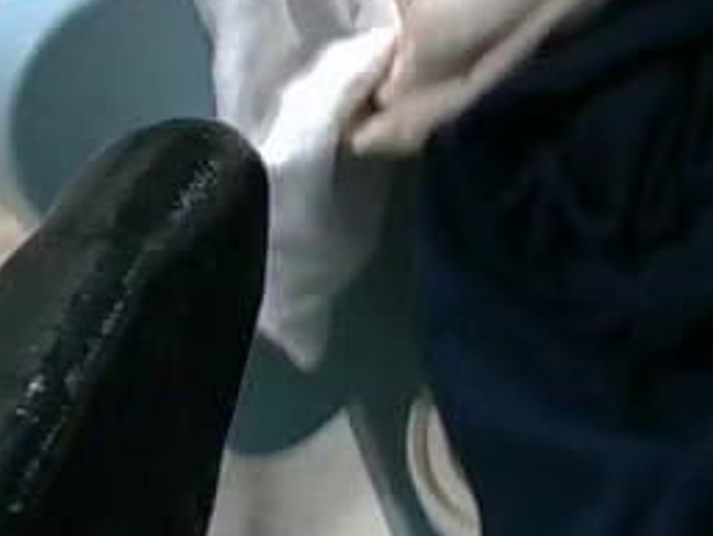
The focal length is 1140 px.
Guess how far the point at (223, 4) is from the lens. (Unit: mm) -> Somewhere near 301 mm.
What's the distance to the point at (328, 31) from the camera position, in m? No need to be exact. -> That's 0.30 m.
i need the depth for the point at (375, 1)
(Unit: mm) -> I'd estimate 294 mm.
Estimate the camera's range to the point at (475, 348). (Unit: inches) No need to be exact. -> The depth is 10 in.
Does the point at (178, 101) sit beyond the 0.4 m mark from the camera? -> Nope.
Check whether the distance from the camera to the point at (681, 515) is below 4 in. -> Nope.
